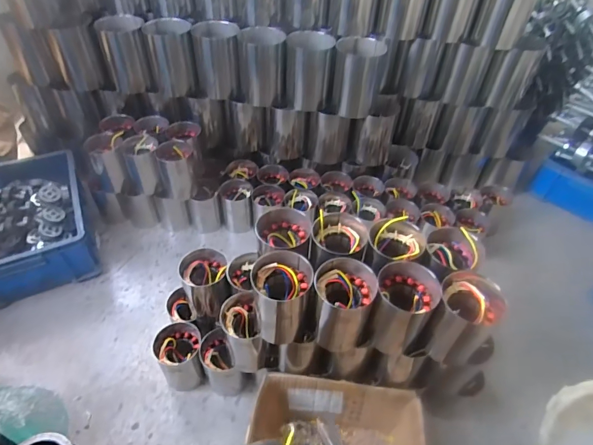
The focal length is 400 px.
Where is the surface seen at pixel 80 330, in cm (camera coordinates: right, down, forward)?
(-49.0, 24.5, 89.8)

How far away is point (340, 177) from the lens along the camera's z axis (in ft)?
3.762

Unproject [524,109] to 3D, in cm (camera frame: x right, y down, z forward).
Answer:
(61.7, -30.6, 107.3)

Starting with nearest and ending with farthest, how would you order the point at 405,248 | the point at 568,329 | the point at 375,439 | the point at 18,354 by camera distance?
the point at 405,248, the point at 375,439, the point at 18,354, the point at 568,329

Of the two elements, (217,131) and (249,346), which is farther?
(217,131)

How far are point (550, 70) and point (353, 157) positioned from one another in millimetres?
696

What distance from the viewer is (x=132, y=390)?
0.814 m

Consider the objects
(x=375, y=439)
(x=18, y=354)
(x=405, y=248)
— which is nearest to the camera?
(x=405, y=248)

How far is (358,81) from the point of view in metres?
0.964

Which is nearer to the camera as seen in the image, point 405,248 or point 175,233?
point 405,248

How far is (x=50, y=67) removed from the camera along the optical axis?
1028 mm

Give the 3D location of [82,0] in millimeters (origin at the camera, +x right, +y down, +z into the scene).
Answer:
(-547, -567, 1013)

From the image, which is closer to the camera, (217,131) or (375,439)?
(375,439)

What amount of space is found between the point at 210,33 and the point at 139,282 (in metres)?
0.654

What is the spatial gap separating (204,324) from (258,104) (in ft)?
1.891

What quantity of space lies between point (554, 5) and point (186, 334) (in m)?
1.320

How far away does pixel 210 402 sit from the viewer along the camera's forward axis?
2.676 ft

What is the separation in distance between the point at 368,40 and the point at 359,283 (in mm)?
632

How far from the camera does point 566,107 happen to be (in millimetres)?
1162

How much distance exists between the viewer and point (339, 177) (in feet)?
3.764

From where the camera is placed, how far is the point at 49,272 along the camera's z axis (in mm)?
916

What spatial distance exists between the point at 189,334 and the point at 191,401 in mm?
138

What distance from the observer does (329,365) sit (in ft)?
2.409
